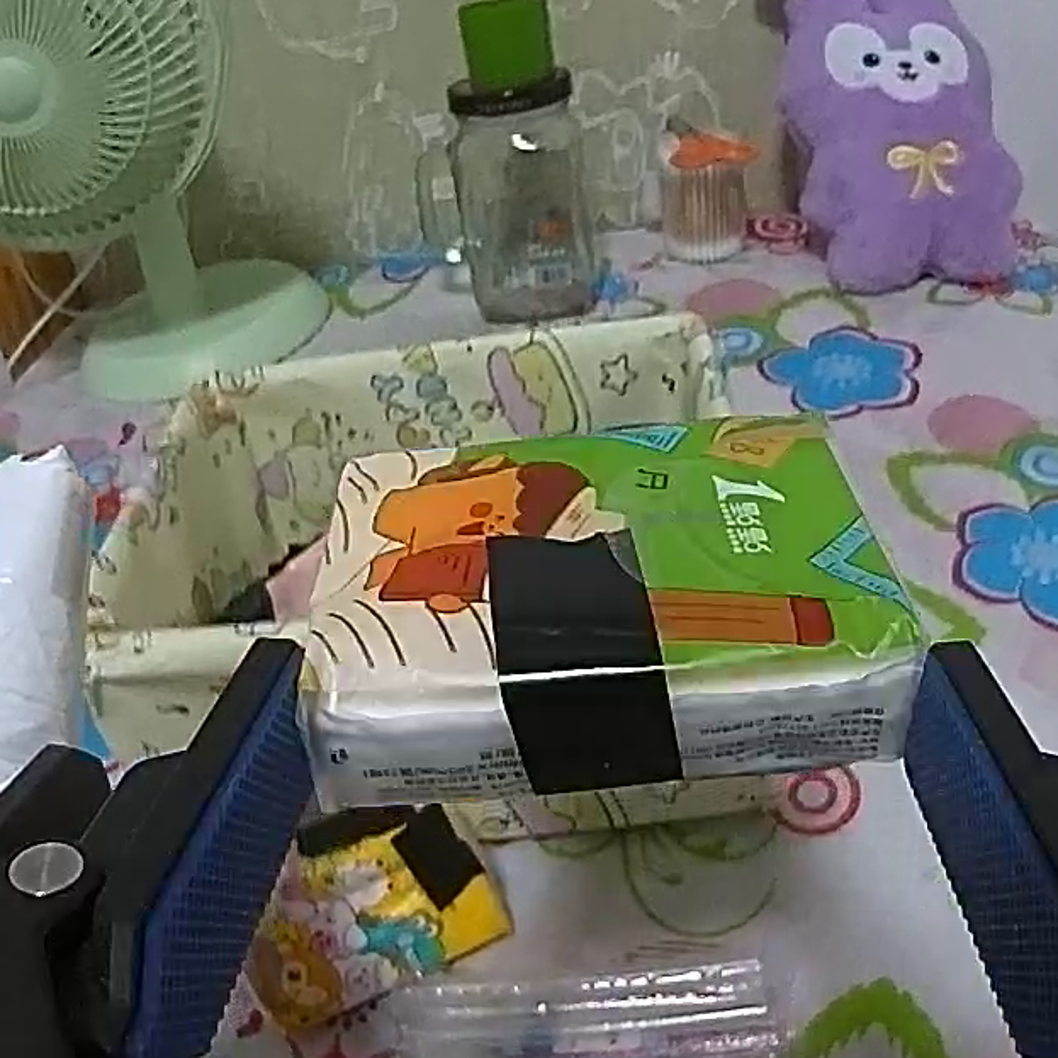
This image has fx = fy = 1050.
Operator: Working right-to-left across the frame, which of the green tissue pack and the small yellow packet near (367, 907) gets handled last, the green tissue pack or the small yellow packet near (367, 907)?
Robot: the small yellow packet
Operator: Using a depth slice that isolates whichever of the green tissue pack and the small yellow packet near (367, 907) is nearer, would the slice contain the small yellow packet near (367, 907)?
Robot: no
Operator: With only the camera's flash lighting them and equally reflective surfaces, which should I tell someone will look dimmer, the small yellow packet near (367, 907) or the green tissue pack?
Robot: the small yellow packet
Operator: If this photo were turned upside down, which would then appear lower in it: the small yellow packet near (367, 907) or the green tissue pack?
Robot: the green tissue pack
Operator: For the shortest reach from an image edge to the small yellow packet near (367, 907), should the arm enter from the left or right edge?
Robot: left
